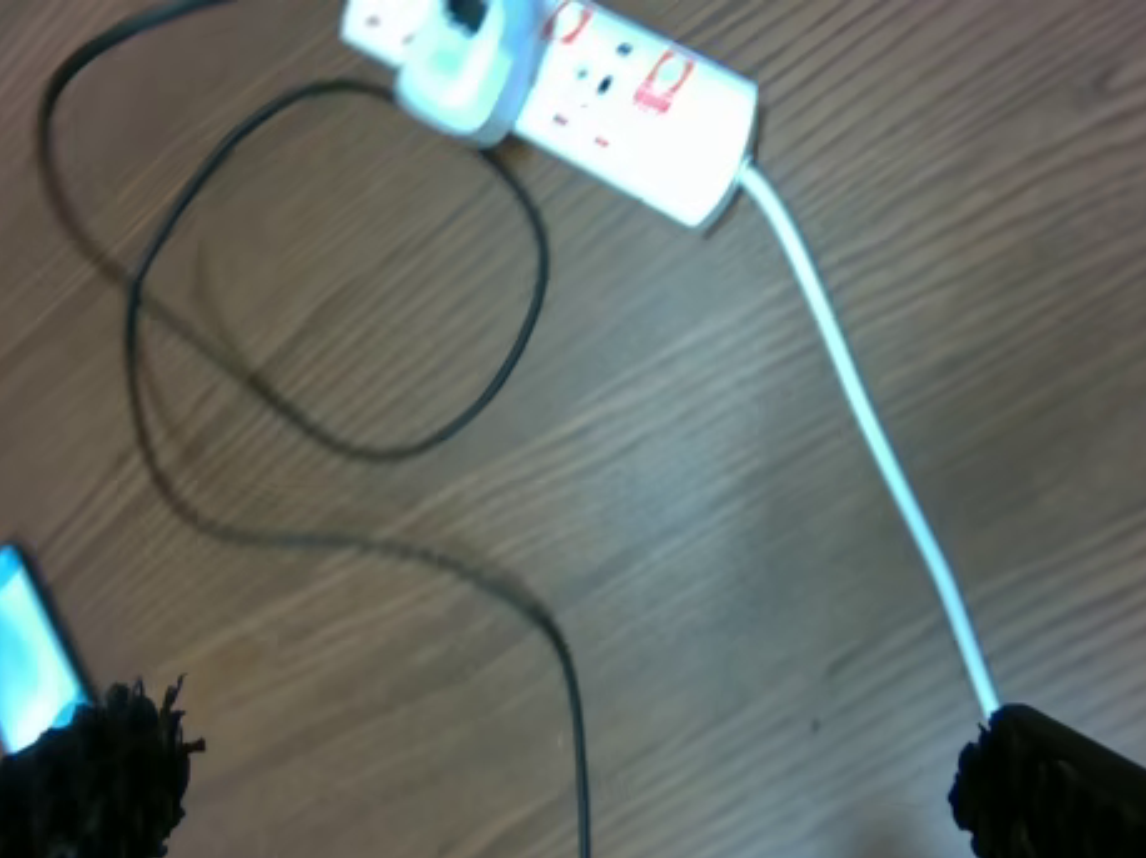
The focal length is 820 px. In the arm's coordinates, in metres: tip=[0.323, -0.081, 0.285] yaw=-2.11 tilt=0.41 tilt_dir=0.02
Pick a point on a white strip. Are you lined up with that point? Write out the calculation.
White strip: at (756, 186)
Where the gripper would land: (736, 471)
Offset right in the image ≈ 0.008 m
Offset up in the image ≈ 0.127 m
Image right, in the arm's axes = (cos(yaw), sin(yaw)) = (cos(-2.11), sin(-2.11)) = (-0.513, -0.858)
Image up, in the arm's axes = (-sin(yaw), cos(yaw)) = (0.858, -0.513)
Move = offset right × image right + offset up × image up = 0.008 × (-0.513, -0.858) + 0.127 × (0.858, -0.513) = (0.105, -0.072) m
New position = tip + move = (0.323, -0.081) + (0.105, -0.072) = (0.428, -0.153) m
Distance to move = √(0.105² + (-0.072)²) = 0.127 m
Lined up (within 0.02 m)? 0.127 ≥ 0.02, so no
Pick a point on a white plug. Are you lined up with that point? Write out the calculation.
White plug: at (474, 58)
Where the gripper would land: (736, 471)
Offset right in the image ≈ -0.108 m
Offset up in the image ≈ 0.177 m
Image right, in the arm's axes = (cos(yaw), sin(yaw)) = (cos(-2.11), sin(-2.11)) = (-0.513, -0.858)
Image up, in the arm's axes = (-sin(yaw), cos(yaw)) = (0.858, -0.513)
Move = offset right × image right + offset up × image up = -0.108 × (-0.513, -0.858) + 0.177 × (0.858, -0.513) = (0.207, 0.002) m
New position = tip + move = (0.323, -0.081) + (0.207, 0.002) = (0.530, -0.079) m
Distance to move = √(0.207² + 0.002²) = 0.207 m
Lined up (within 0.02 m)? 0.207 ≥ 0.02, so no
